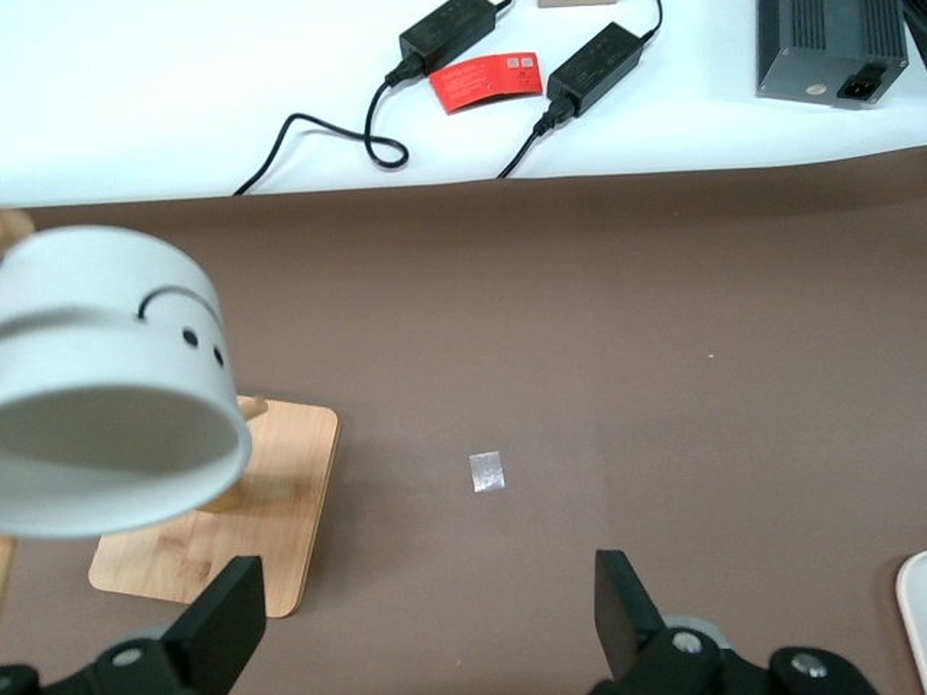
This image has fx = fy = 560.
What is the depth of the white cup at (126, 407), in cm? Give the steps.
Actual span ≈ 11.8 cm
Opposite edges: (126, 230), (126, 529)
Span in pixels = 529 - 230 = 299 px
Distance = focal length × actual span / span in pixels = 560 × 11.8 / 299 = 22.1 cm
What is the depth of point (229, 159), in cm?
57.7
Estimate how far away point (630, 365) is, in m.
0.479
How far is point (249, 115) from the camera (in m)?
0.598
